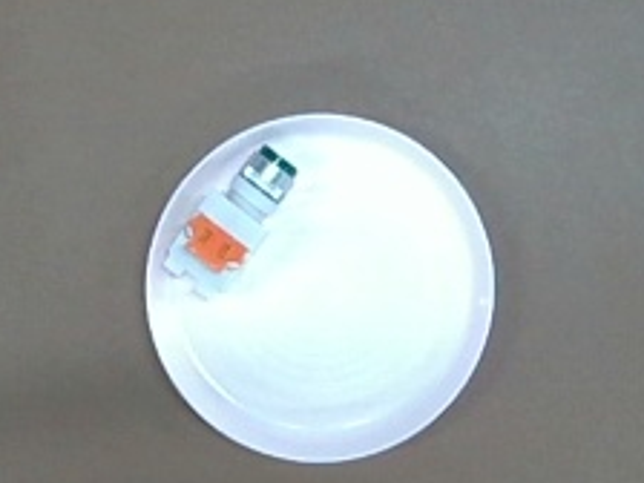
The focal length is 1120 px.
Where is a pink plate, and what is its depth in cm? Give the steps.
Pixel: (352, 346)
Edge pixels: (146, 270), (492, 308)
Size in pixels = √((492 - 146)² + (308 - 270)²) = 348 px
Real size ≈ 18.5 cm
Depth = focal length · real size / size in pixels = 1120 · 18.5 / 348 = 59.5 cm
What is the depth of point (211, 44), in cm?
59.4
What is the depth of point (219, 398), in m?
0.609
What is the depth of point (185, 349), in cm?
60.7
